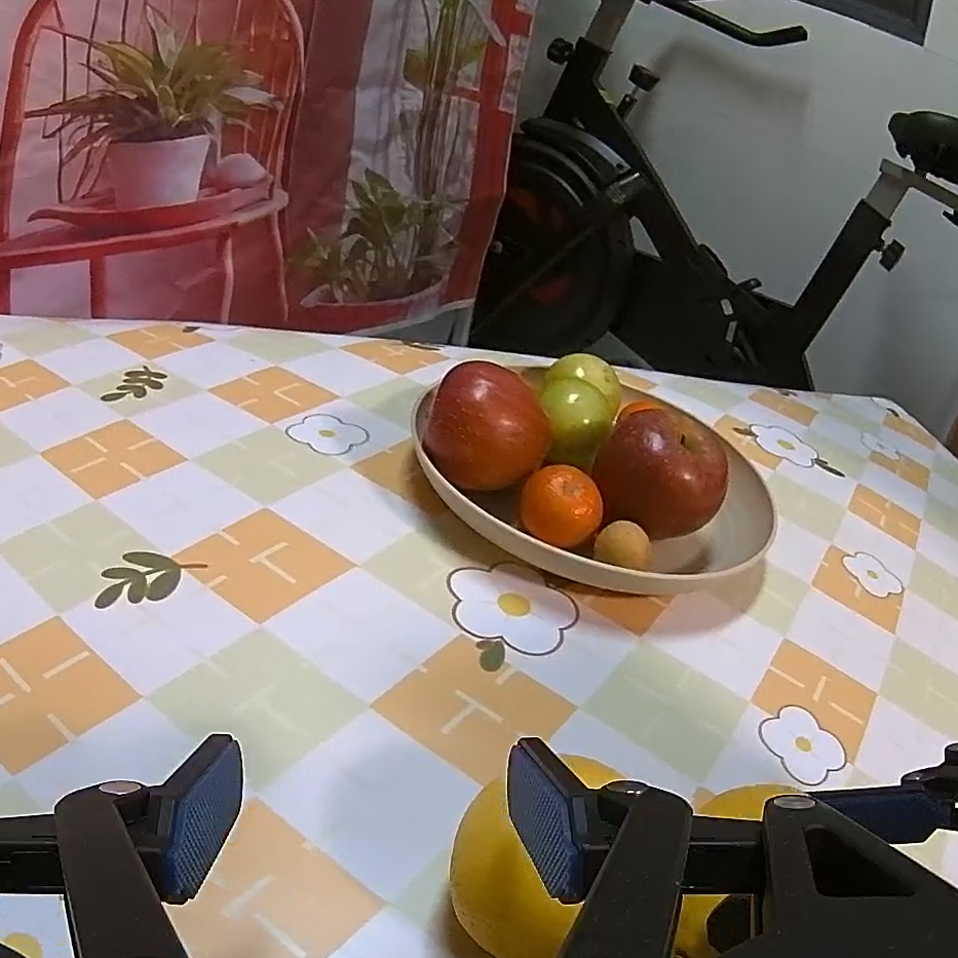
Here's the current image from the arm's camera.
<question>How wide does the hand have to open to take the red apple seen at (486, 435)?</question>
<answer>Just about 2.3 inches.</answer>
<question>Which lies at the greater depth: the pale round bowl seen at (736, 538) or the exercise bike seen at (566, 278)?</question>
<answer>My answer is the exercise bike.</answer>
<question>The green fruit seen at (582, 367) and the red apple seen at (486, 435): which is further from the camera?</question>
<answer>The green fruit, by depth.</answer>
